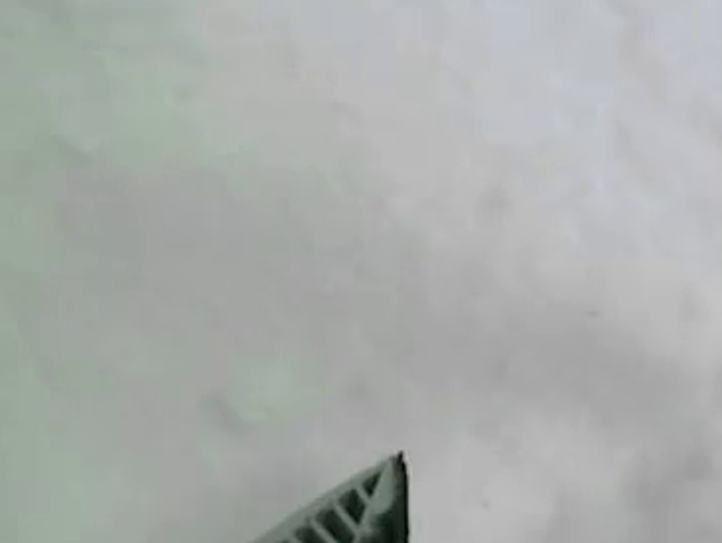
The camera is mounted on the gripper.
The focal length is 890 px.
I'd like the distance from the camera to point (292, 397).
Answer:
Depth: 136 mm.
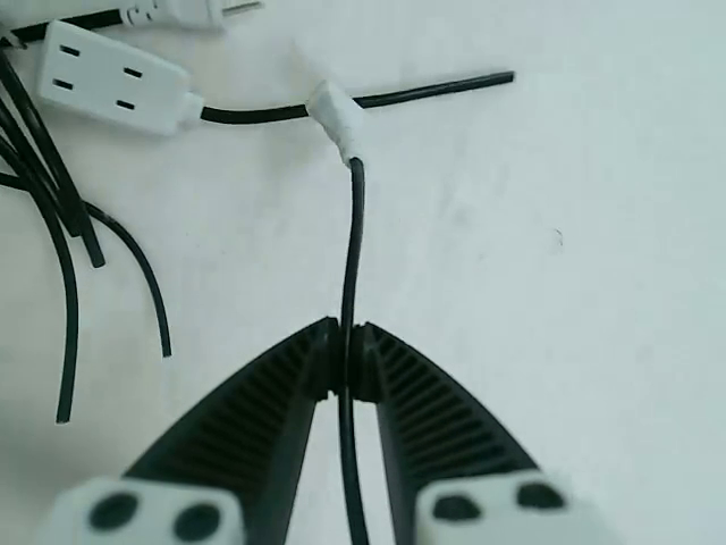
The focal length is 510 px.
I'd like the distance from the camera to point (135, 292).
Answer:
Depth: 228 mm.
